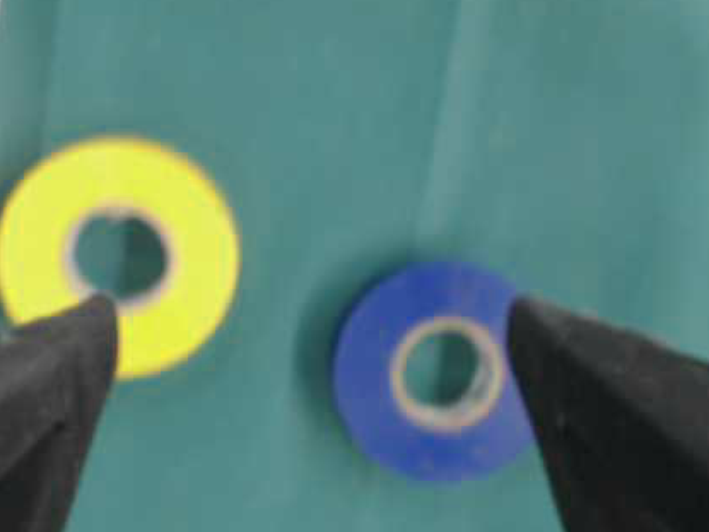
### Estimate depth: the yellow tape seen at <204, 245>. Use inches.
13.7 in

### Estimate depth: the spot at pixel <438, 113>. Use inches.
14.8 in

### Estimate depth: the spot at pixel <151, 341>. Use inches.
13.6 in

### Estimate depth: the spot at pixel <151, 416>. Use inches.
14.4 in

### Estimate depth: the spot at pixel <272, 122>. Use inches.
14.4 in

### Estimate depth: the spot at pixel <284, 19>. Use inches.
14.3 in

